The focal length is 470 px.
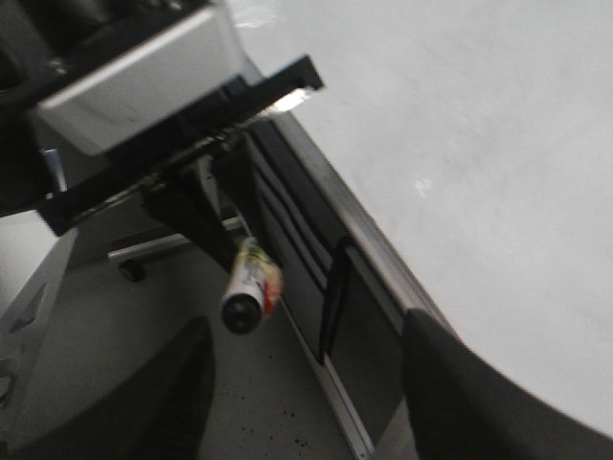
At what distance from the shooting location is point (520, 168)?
0.29 meters

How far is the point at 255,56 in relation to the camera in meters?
0.48

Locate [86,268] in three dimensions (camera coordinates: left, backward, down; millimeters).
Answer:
(641, -1352, 140)

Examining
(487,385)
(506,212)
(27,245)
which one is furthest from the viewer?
(27,245)

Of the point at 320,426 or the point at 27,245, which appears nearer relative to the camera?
the point at 27,245

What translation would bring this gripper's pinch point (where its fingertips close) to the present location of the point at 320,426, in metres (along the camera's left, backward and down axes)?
(-0.021, -0.938, 0.431)

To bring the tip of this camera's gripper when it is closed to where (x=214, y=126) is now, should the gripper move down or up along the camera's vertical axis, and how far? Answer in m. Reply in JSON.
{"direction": "up", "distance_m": 0.074}

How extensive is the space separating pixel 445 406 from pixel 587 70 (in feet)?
0.85

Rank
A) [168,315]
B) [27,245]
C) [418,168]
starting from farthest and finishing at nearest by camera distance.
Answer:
[168,315], [27,245], [418,168]

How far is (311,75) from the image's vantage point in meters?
0.23

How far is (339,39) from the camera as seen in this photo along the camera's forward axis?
0.41 m

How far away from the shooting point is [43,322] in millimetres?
486

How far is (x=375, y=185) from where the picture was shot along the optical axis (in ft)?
1.16

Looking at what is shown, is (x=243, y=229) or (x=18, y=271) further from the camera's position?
(x=18, y=271)

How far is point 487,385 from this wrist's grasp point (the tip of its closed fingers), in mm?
48

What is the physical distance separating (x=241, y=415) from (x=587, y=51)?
1073 millimetres

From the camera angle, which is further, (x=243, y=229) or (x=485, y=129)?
(x=485, y=129)

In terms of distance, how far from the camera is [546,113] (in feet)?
0.93

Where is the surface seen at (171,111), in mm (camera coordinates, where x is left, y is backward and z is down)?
(45, -154, -35)

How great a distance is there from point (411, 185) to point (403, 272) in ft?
0.21

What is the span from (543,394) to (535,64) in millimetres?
194

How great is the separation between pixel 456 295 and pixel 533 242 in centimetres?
5.5

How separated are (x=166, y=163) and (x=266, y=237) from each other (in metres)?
0.06

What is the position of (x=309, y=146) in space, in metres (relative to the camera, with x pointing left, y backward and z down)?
(0.001, -0.403, -0.063)

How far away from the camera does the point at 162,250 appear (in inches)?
54.29

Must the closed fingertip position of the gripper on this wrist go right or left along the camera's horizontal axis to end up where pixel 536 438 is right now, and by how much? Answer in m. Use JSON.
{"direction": "right", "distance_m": 0.030}

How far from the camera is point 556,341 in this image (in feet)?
0.84
